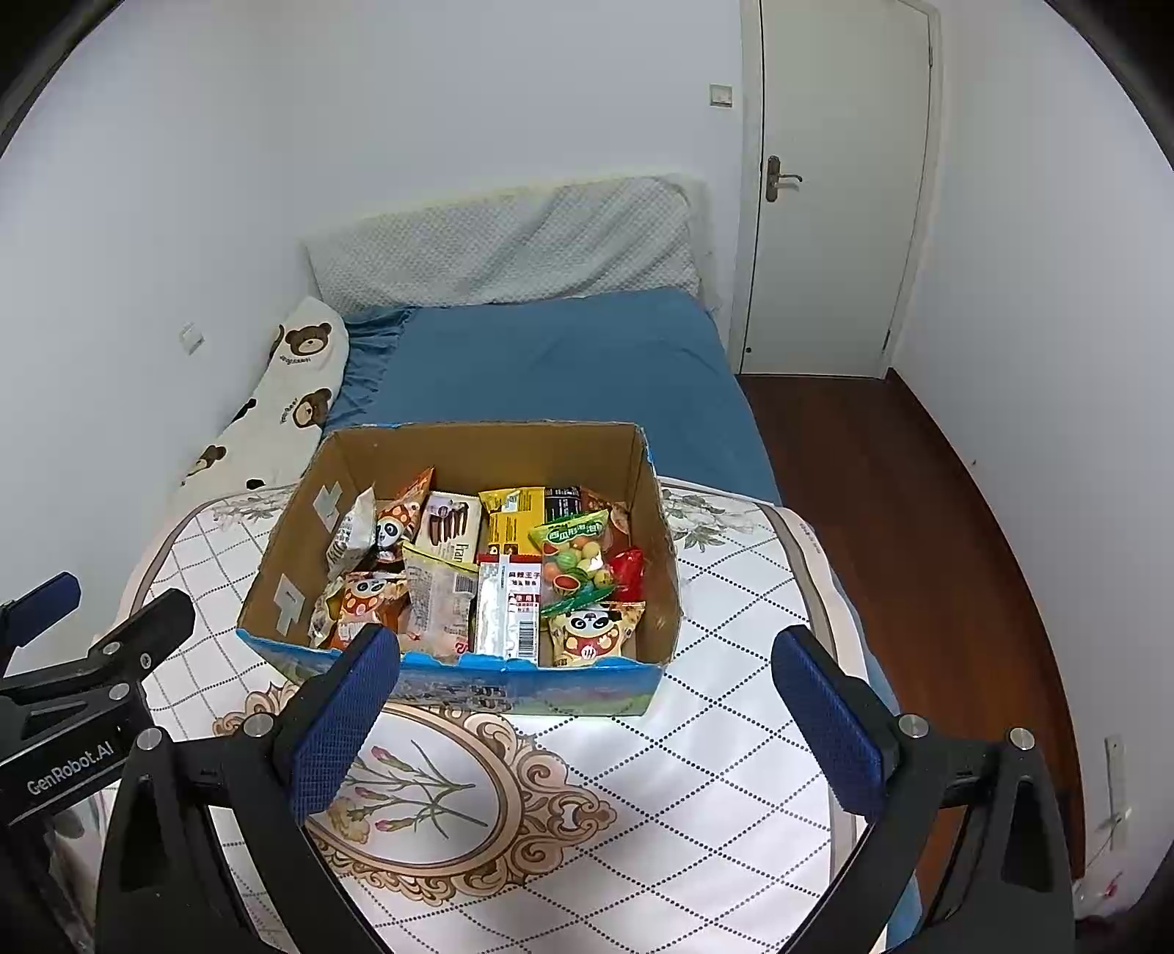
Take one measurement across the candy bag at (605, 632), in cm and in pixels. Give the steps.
True size ≈ 6.8 cm
Opposite edges: (552, 639), (635, 629)
Apparent size = √((635 - 552)² + (639 - 629)²) = 84 px
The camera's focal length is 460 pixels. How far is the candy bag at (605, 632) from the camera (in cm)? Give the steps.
Depth = focal length × true size / apparent size = 460 × 6.8 / 84 = 37.2 cm
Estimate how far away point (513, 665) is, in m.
0.266
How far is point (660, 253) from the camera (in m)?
1.459
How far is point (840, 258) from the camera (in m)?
1.485
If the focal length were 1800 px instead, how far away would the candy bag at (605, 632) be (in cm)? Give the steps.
Depth = focal length × true size / apparent size = 1800 × 6.8 / 84 = 145.7 cm
